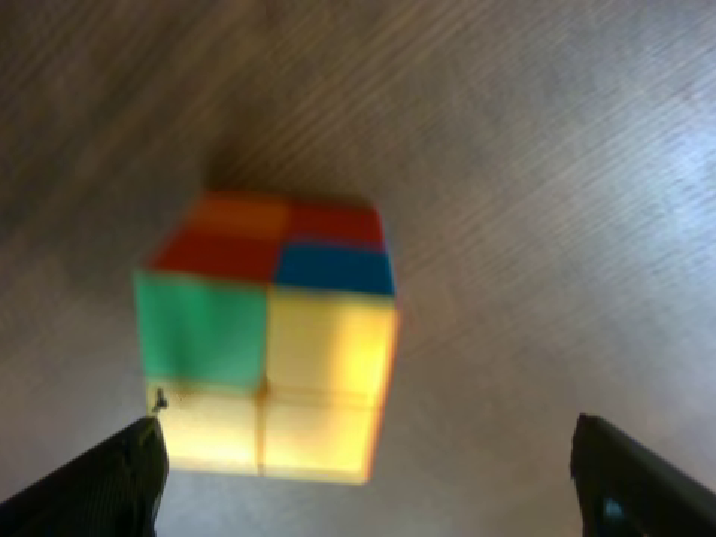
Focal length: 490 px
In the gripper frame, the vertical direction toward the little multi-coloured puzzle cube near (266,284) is up.
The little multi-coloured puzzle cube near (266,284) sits 3.6 cm from the gripper's fingertips.
